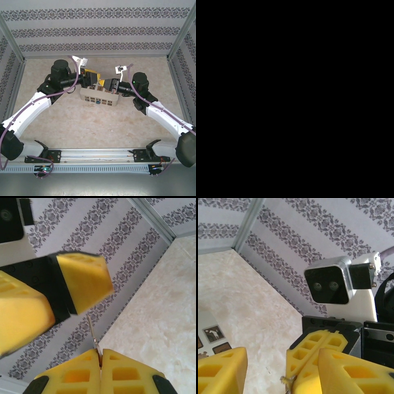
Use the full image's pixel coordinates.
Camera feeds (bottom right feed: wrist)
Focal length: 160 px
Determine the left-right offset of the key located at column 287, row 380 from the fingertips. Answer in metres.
Right by 0.003 meters.
